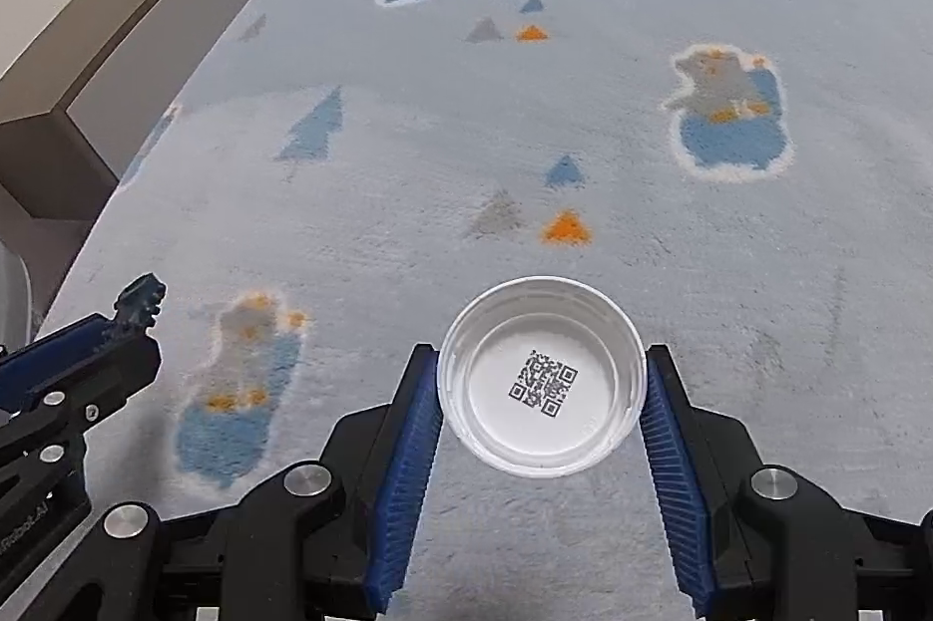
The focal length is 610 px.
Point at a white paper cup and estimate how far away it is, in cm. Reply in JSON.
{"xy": [544, 366], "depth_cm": 12.5}
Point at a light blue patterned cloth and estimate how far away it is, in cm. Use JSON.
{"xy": [926, 217], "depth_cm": 20.9}
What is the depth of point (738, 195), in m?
0.23
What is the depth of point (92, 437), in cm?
20.6
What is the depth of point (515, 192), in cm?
25.2
